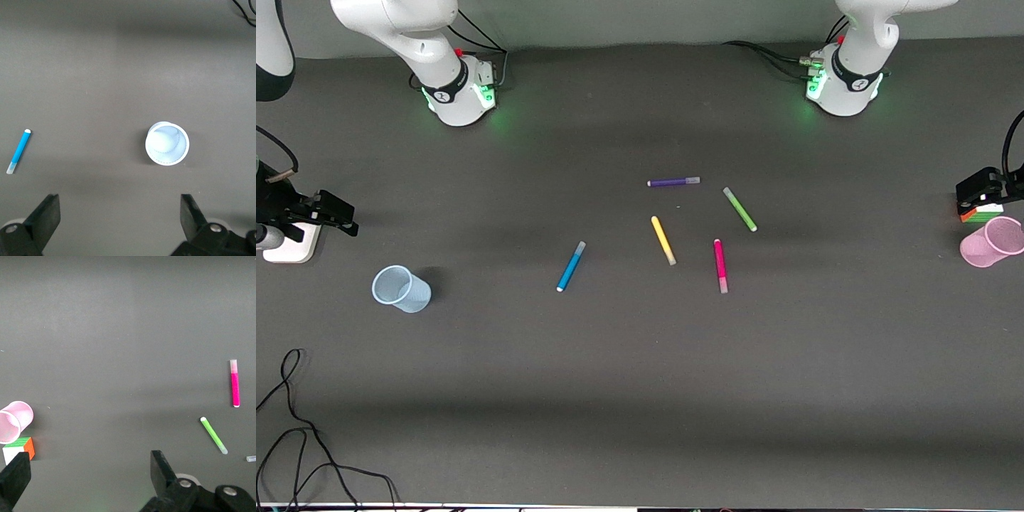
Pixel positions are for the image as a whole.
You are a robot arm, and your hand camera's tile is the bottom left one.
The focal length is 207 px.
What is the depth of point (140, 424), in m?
0.596
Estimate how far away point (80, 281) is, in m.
0.520
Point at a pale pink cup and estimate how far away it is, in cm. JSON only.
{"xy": [9, 422], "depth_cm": 57.5}
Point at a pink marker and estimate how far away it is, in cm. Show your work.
Location: (235, 383)
Endpoints: (233, 359), (236, 407)
Size in the image = √((236 - 233)² + (407 - 359)²) = 48 px
True size ≈ 13.1 cm
Depth = focal length × true size / size in the image = 207 × 13.1 / 48 = 56.5 cm
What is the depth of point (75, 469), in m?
0.638
